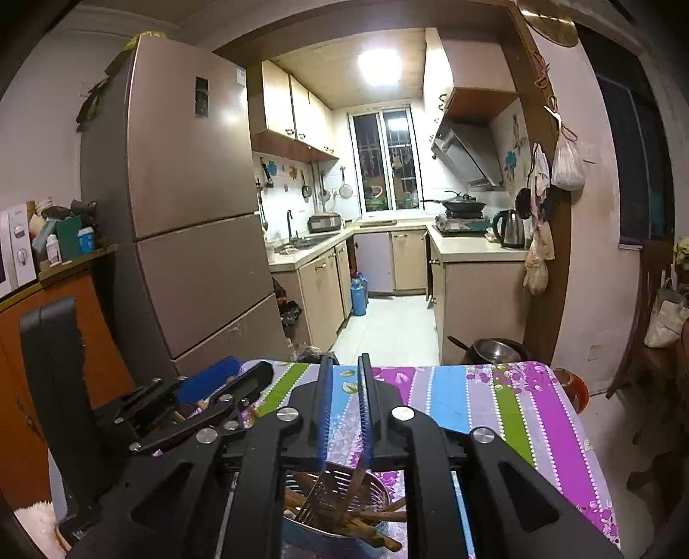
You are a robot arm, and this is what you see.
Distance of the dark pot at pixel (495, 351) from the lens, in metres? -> 1.246 m
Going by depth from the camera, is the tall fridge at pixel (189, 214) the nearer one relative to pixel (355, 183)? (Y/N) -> Y
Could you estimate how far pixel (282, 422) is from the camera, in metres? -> 0.074 m
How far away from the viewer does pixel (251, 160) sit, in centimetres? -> 94.0 cm
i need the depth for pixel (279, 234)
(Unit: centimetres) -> 236.0 cm
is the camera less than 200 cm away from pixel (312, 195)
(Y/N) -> N
